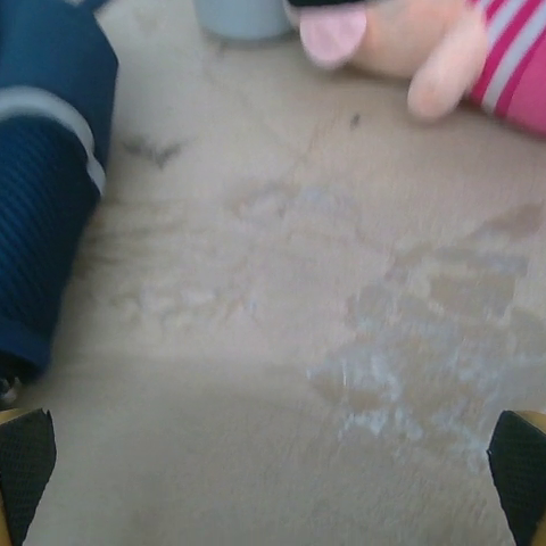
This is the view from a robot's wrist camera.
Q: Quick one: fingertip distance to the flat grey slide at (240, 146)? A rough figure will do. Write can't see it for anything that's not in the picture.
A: can't see it
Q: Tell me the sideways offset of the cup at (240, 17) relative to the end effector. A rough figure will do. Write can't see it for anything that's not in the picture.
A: 0.02 m to the left
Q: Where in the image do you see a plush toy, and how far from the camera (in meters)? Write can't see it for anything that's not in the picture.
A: (542, 63), 0.16 m
